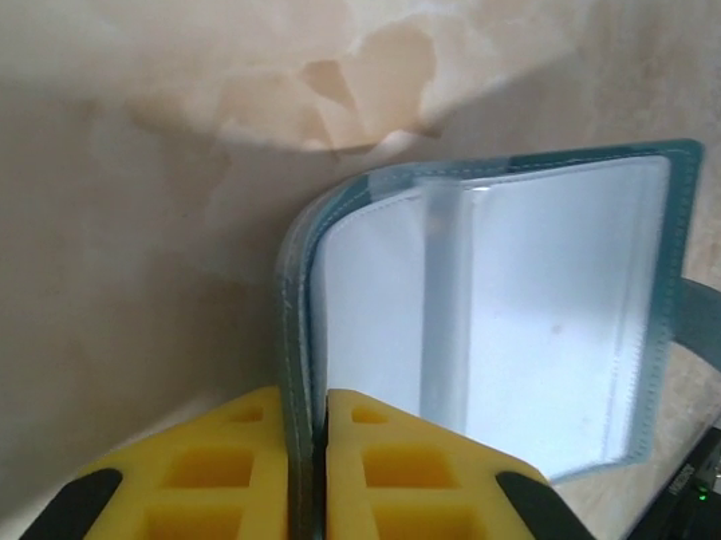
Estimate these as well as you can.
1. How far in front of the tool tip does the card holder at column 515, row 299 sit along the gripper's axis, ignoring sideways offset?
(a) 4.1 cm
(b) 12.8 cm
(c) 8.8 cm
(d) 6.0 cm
a
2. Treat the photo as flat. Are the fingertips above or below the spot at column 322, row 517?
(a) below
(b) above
b
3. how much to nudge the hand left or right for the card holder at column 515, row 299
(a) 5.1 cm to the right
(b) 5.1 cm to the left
a
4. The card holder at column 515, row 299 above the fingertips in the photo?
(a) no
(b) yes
b
